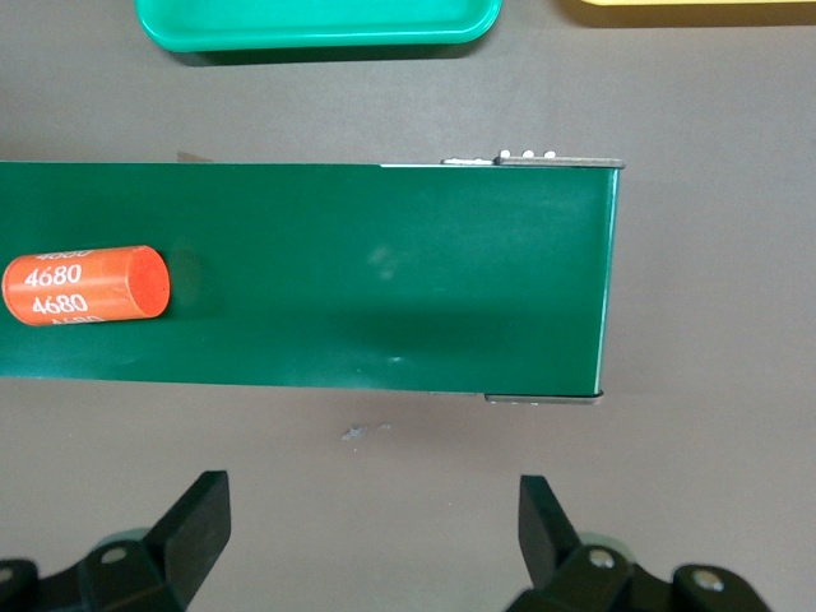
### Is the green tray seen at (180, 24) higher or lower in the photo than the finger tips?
higher

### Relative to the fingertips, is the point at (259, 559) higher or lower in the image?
lower

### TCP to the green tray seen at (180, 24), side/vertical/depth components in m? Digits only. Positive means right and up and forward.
(-0.156, +0.243, +0.224)

